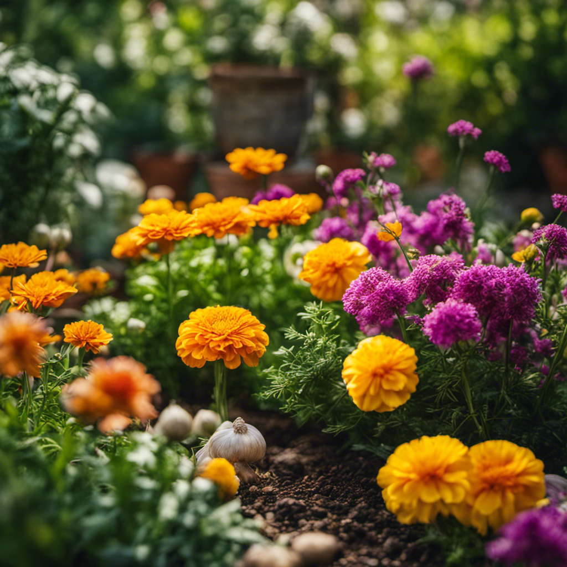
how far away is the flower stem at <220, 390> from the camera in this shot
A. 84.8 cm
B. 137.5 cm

A

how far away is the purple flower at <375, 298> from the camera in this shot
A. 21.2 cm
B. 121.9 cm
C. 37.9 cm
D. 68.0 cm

D

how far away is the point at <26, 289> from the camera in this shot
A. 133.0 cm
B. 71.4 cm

B

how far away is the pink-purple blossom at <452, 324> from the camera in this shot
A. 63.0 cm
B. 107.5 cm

A

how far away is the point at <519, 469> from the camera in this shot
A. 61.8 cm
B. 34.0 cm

A

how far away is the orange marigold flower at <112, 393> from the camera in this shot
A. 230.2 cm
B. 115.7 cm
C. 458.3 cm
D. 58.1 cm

D

